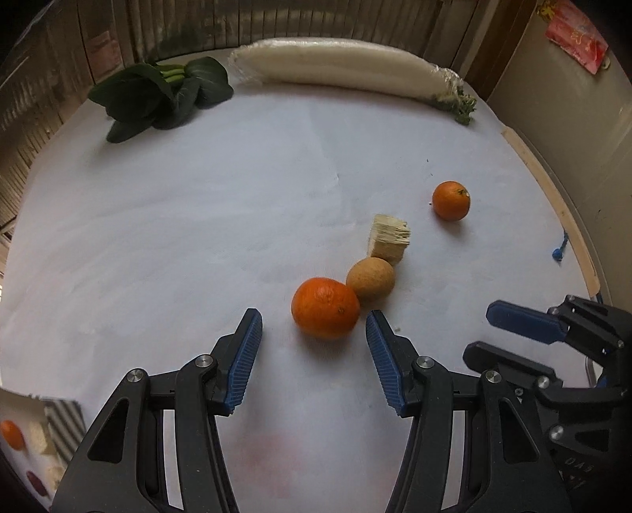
<question>From the camera's point of view, is the beige cut chunk @ column 389, row 239 more than 21 centimetres away? Answer yes or no.</question>
<answer>no</answer>
<question>From the camera's point of view, is the long white radish @ column 344, row 67 more than 9.1 centimetres away? Answer yes or no.</question>
<answer>yes</answer>
<question>From the camera's point of view, is the large orange @ column 326, row 308 more than 20 centimetres away? Answer yes or no.</question>
<answer>no</answer>
<question>From the camera's point of view, is the smaller orange @ column 451, row 200 more than 34 centimetres away? Answer yes or no.</question>
<answer>no</answer>
<question>From the camera's point of view, is pixel column 260, row 150 more than 10 centimetres away? Answer yes or no.</question>
<answer>yes</answer>
<question>From the camera's point of view, is the brown round fruit @ column 370, row 280 more than 10 centimetres away? Answer yes or no.</question>
<answer>yes</answer>
<question>Determine whether pixel column 397, row 131 or pixel column 303, row 161 is closer to the camera.</question>
<answer>pixel column 303, row 161</answer>
<question>how far is it the long white radish @ column 344, row 67 to the large orange @ column 326, row 308
(Unit: centimeters) Digits only.</question>
<answer>27.0</answer>
